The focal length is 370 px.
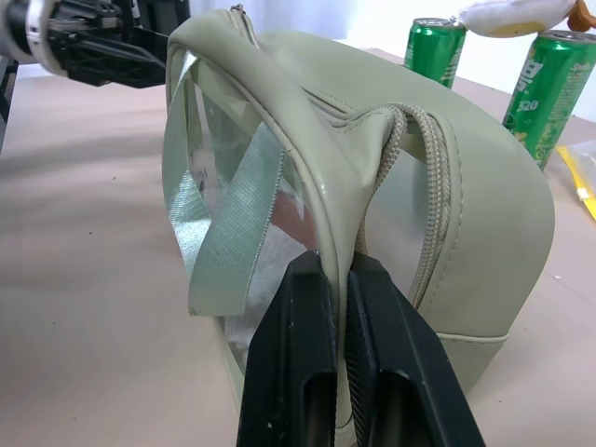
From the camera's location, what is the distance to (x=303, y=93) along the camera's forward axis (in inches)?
4.18

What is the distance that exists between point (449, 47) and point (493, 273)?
1.107ft

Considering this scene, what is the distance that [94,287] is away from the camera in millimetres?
258

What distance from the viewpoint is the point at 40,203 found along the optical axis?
0.338m

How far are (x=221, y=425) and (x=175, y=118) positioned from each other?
6.63 inches

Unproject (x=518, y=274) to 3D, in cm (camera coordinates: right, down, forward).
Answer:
(6.7, 1.5, 10.9)

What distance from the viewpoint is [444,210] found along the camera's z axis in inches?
3.57

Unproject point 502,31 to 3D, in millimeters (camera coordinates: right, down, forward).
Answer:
(194, -179, 337)

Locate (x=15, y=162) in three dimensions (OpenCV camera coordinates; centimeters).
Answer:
(-30.6, -6.8, 39.9)

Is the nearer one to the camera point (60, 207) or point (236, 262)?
point (236, 262)

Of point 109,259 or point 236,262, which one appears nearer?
point 236,262

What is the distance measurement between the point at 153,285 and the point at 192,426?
0.108 metres

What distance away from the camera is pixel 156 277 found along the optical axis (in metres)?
0.268

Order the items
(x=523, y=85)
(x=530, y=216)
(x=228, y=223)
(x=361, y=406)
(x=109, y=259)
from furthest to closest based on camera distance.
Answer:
1. (x=523, y=85)
2. (x=109, y=259)
3. (x=228, y=223)
4. (x=530, y=216)
5. (x=361, y=406)

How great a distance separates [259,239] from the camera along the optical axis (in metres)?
0.124

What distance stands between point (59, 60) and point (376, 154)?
29.8cm

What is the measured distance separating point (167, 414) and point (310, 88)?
0.570 feet

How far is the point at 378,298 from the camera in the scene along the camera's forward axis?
7.1 cm

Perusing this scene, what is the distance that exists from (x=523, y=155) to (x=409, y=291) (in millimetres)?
50

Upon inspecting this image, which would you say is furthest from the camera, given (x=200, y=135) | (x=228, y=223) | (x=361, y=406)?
(x=200, y=135)

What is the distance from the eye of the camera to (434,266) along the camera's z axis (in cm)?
9.6

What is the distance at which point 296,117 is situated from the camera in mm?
97

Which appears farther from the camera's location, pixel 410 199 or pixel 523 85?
pixel 523 85
